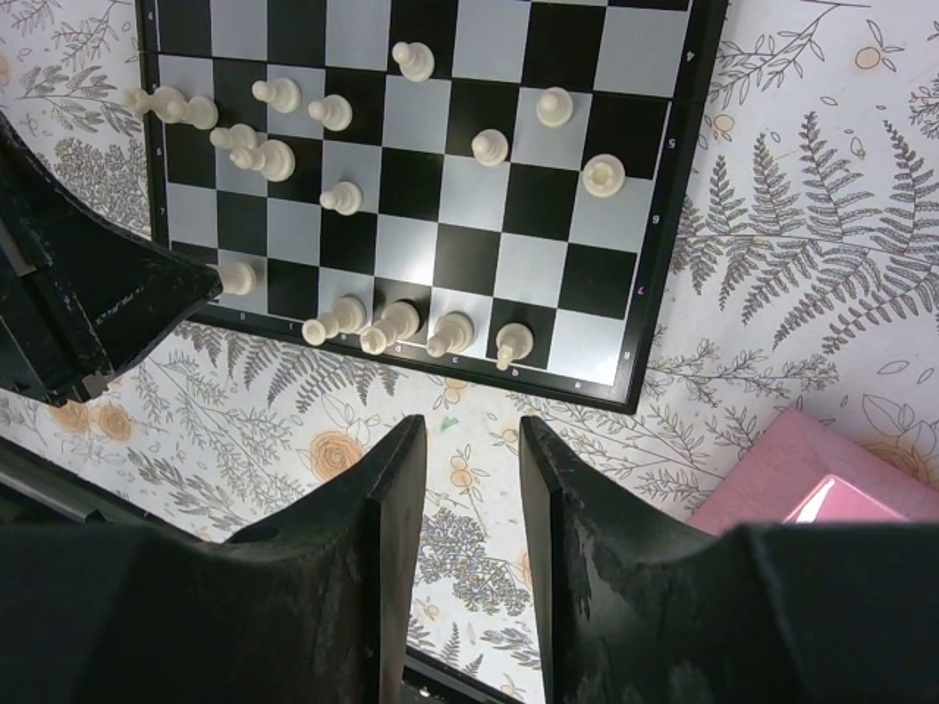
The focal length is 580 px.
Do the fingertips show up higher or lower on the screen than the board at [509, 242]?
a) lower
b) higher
a)
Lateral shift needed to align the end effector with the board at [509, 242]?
1.9 cm right
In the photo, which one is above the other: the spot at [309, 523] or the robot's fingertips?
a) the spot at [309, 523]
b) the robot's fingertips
b)
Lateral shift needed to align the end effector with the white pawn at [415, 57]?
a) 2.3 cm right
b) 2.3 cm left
b)
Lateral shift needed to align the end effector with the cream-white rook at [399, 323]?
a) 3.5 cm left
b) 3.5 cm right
a)
